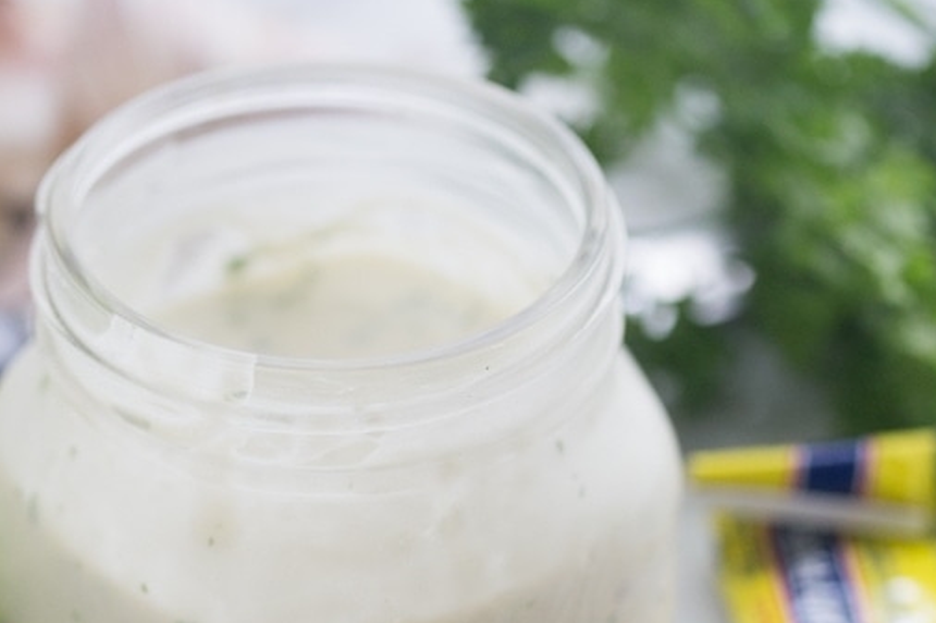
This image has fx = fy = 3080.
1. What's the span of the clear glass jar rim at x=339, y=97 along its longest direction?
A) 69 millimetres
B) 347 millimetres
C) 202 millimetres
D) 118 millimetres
A) 69 millimetres
